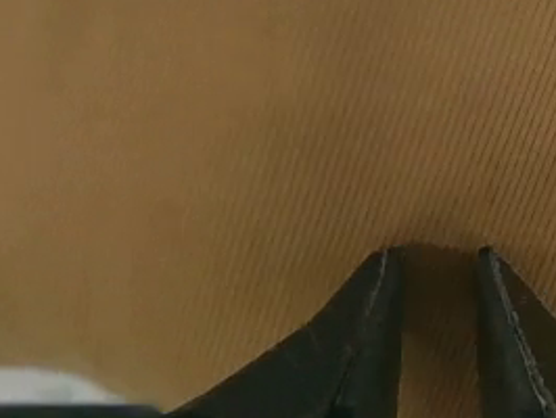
What's the range from the camera to the point at [381, 197]?
(A) 54 mm
(B) 250 mm
(C) 90 mm
(D) 150 mm
-> D
How far away from the viewer does the point at [398, 99] sit?
(A) 146 mm
(B) 69 mm
-> A
Checking: how far is the point at [504, 157] from the point at [375, 295]?
(A) 41 mm
(B) 105 mm
(C) 66 mm
(D) 26 mm
-> A
How far does the camera sit from the point at [111, 149]?
(A) 169 mm
(B) 287 mm
-> A
Distance of the point at [504, 157] from the lens?
(A) 244 mm
(B) 48 mm
(C) 141 mm
(D) 82 mm
-> C
Let me know the depth of the point at [375, 295].
(A) 191 mm
(B) 118 mm
-> B
